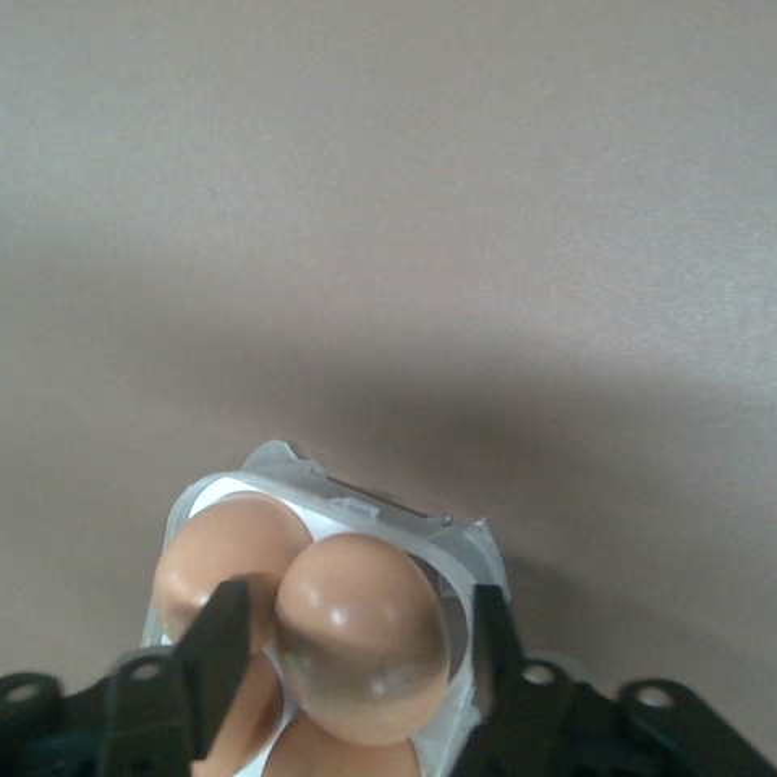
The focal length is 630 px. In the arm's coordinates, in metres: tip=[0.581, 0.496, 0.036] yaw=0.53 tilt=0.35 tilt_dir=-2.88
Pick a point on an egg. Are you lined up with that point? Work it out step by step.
Egg: pixel (365, 632)
Spot straight below the gripper: (364, 619)
Offset right in the image ≈ 0.007 m
Offset up in the image ≈ 0.004 m
Image right, in the arm's axes = (cos(yaw), sin(yaw)) = (cos(0.53), sin(0.53)) = (0.863, 0.506)
Image up, in the arm's axes = (-sin(yaw), cos(yaw)) = (-0.506, 0.863)
Move = offset right * image right + offset up * image up = 0.007 * (0.863, 0.506) + 0.004 * (-0.506, 0.863) = (0.004, 0.007) m
Target = tip + move = (0.581, 0.496) + (0.004, 0.007) = (0.585, 0.503) m
Length of the move = sqrt(0.004^2 + 0.007^2) = 0.008 m
Lined up (within 0.02 m)? 0.008 < 0.02, so yes
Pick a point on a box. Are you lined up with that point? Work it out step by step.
Box: pixel (355, 497)
Spot straight below the gripper: (364, 619)
Offset right in the image ≈ -0.018 m
Offset up in the image ≈ 0.025 m
Image right, in the arm's axes = (cos(yaw), sin(yaw)) = (cos(0.53), sin(0.53)) = (0.863, 0.506)
Image up, in the arm's axes = (-sin(yaw), cos(yaw)) = (-0.506, 0.863)
Move = offset right * image right + offset up * image up = -0.018 * (0.863, 0.506) + 0.025 * (-0.506, 0.863) = (-0.028, 0.012) m
Target = tip + move = (0.581, 0.496) + (-0.028, 0.012) = (0.553, 0.508) m
Length of the move = sqrt((-0.028)^2 + 0.012^2) = 0.030 m
Lined up (within 0.02 m)? 0.030 >= 0.02, so no
